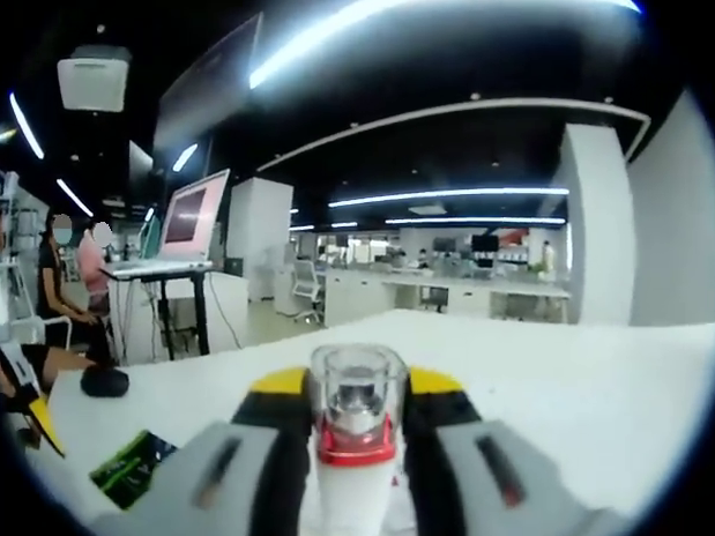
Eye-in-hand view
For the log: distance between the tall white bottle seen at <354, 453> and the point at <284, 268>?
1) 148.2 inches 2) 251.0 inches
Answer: 1
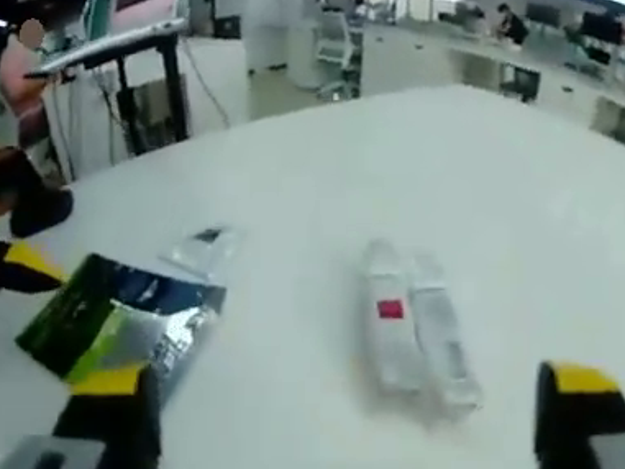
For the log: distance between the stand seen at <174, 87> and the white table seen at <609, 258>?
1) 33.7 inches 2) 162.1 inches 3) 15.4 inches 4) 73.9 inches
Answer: 1
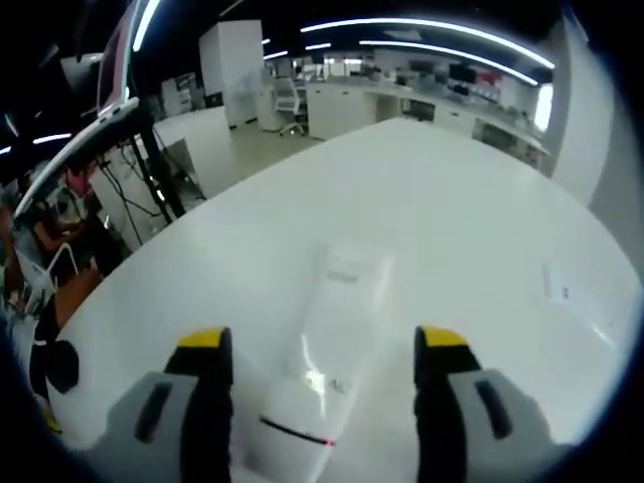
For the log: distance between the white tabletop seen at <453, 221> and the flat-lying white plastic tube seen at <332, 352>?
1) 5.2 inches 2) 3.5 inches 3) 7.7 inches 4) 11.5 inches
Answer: 3
